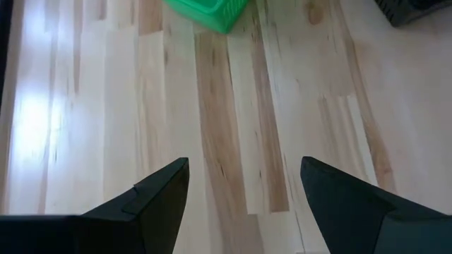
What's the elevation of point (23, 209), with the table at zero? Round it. 0 cm
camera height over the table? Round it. 26 cm
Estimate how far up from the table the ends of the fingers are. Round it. 15 cm
